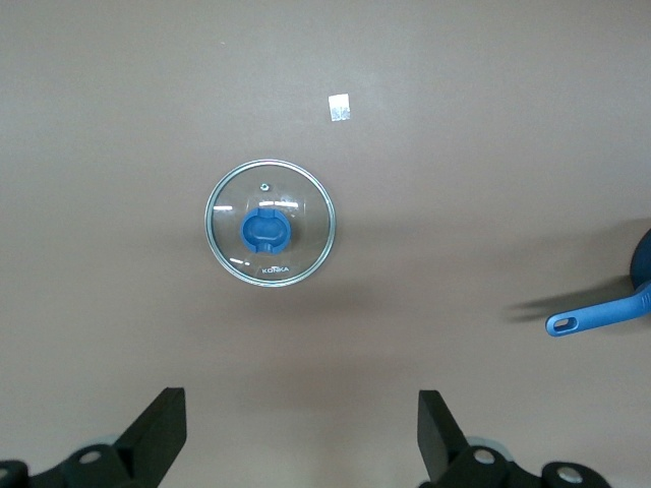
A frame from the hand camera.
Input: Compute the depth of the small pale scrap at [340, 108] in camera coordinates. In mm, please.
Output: About 498 mm.
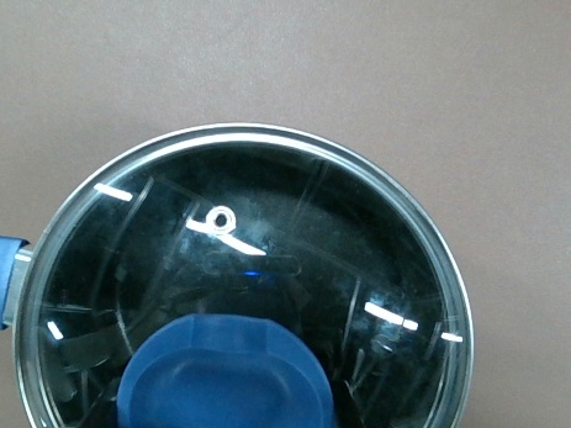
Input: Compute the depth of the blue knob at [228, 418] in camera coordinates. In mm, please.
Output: About 130 mm.
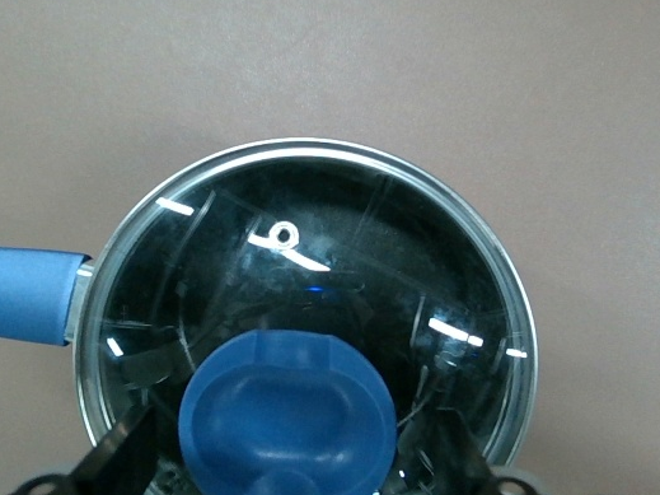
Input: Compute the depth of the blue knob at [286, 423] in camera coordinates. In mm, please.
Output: About 140 mm.
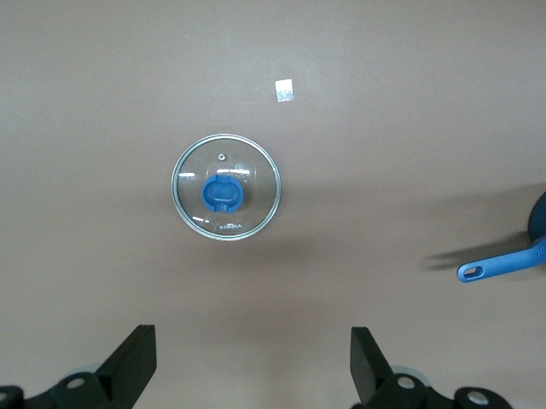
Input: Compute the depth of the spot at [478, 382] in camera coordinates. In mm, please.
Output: About 631 mm.
